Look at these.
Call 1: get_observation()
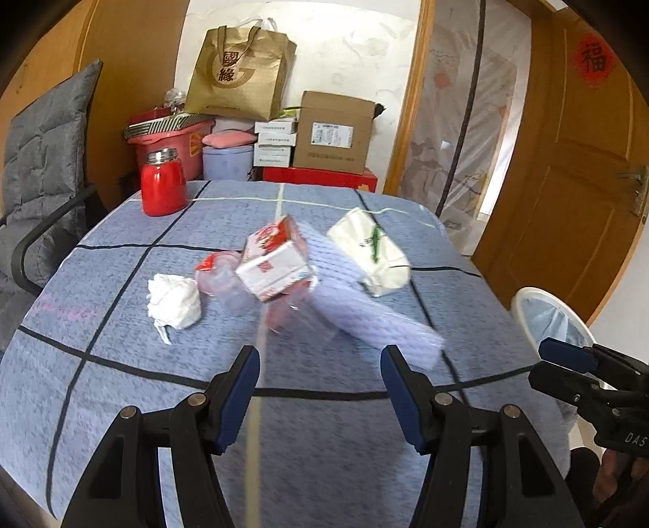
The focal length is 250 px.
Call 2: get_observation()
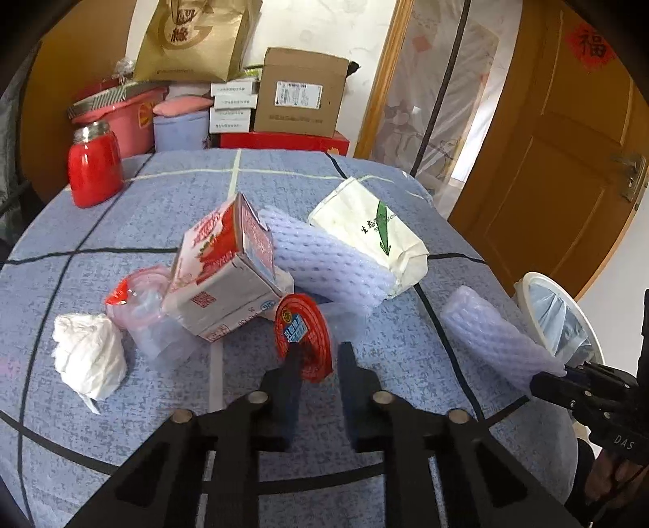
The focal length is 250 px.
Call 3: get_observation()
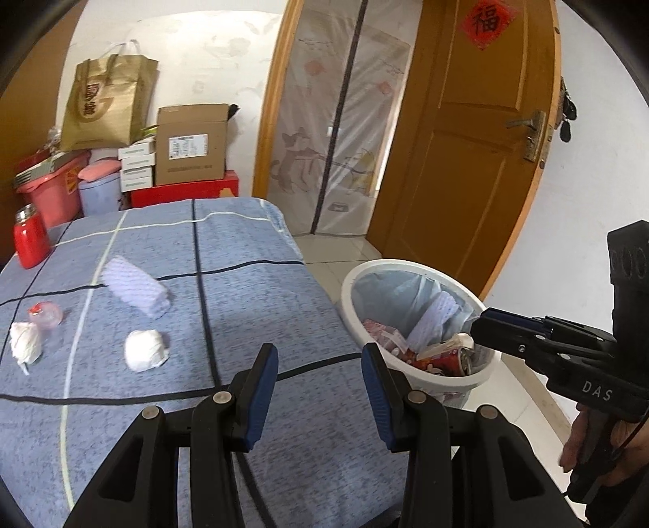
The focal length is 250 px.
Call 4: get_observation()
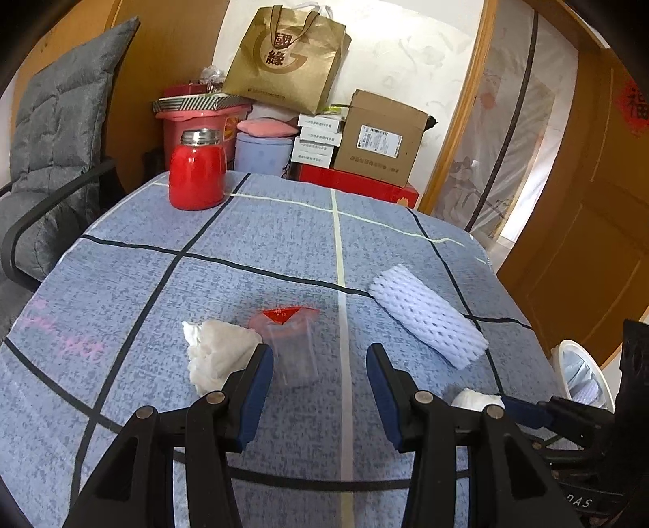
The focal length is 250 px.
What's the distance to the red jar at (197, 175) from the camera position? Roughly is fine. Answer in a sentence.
In this image, the depth of the red jar at (197, 175) is roughly 10 inches.
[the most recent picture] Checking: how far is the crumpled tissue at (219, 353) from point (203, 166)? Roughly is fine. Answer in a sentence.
As the crow flies, the crumpled tissue at (219, 353) to point (203, 166) is 10 inches.
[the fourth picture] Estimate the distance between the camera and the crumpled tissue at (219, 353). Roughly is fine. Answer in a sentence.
From where the picture was taken, the crumpled tissue at (219, 353) is about 5 inches away.
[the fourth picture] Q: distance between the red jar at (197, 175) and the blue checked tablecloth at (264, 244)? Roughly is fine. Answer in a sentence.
The direct distance between the red jar at (197, 175) and the blue checked tablecloth at (264, 244) works out to 5 inches.
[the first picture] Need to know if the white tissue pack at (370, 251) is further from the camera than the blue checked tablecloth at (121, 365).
Yes.
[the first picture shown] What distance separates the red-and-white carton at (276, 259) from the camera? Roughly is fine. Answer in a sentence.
The distance between the lens and the red-and-white carton at (276, 259) is 7 inches.
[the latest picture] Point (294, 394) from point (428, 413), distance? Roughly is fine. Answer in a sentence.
Point (294, 394) and point (428, 413) sit about 4 inches from each other.
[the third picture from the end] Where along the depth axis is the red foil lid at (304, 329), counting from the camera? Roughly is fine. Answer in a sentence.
The camera sees the red foil lid at (304, 329) at a depth of 4 inches.
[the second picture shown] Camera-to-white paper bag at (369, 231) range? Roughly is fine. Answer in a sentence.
The photo places the white paper bag at (369, 231) at a depth of 7 inches.
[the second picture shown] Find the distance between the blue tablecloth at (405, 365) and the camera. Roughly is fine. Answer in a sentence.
The camera depth at the blue tablecloth at (405, 365) is 6 inches.
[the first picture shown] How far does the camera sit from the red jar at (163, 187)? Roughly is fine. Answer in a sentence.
In camera coordinates, the red jar at (163, 187) has a depth of 12 inches.
